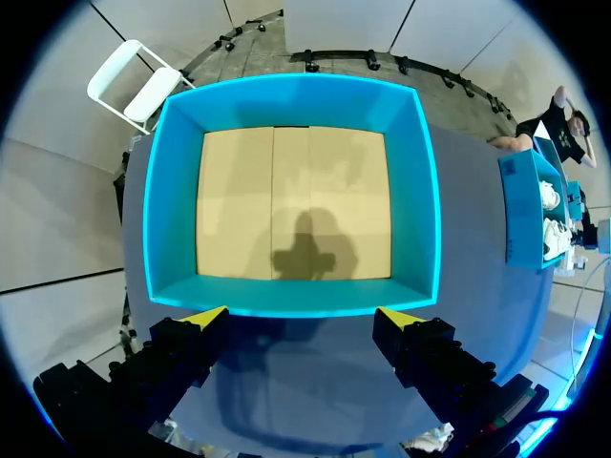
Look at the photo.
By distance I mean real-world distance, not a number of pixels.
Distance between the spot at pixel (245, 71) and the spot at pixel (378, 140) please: Roughly 135.5cm.
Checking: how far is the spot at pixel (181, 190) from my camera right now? It's roughly 28.6cm from the lens.
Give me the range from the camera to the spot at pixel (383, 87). 20.8cm.
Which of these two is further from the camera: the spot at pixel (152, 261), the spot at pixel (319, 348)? It's the spot at pixel (319, 348).
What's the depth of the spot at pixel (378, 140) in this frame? That's 33.8cm.
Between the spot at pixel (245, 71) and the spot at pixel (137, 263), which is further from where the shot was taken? Farther: the spot at pixel (245, 71)
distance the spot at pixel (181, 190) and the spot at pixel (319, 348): That's roughly 37.8cm.
